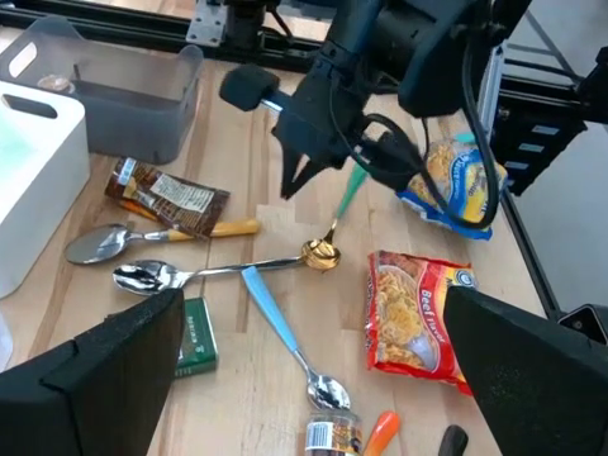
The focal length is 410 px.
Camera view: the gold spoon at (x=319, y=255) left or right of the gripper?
Right
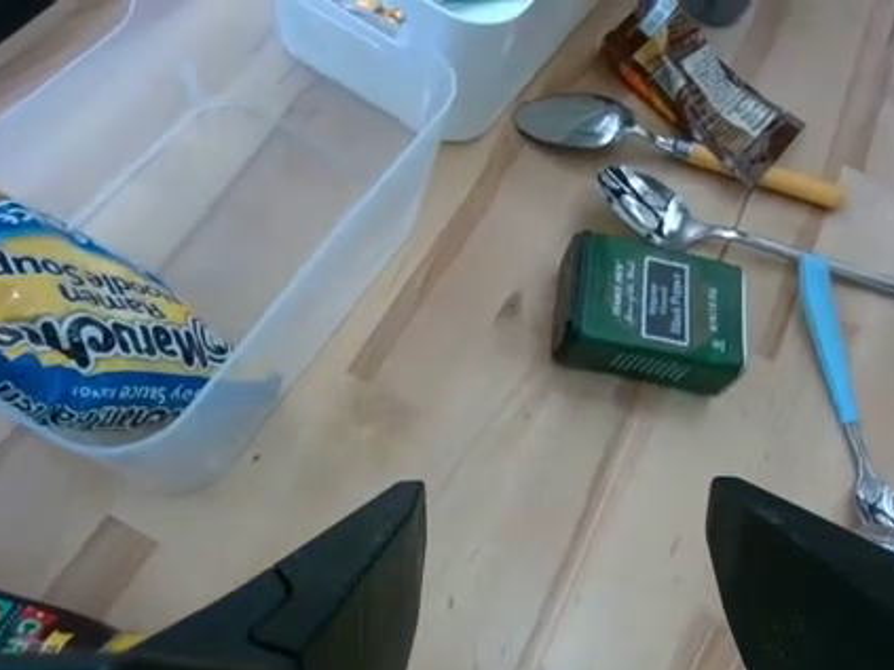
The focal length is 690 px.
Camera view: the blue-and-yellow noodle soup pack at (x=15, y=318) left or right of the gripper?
Left
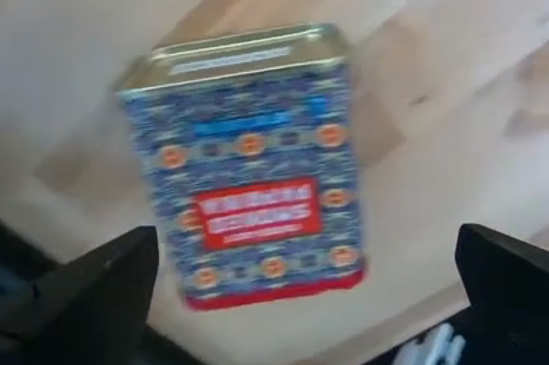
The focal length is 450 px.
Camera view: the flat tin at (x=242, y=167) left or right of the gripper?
Left
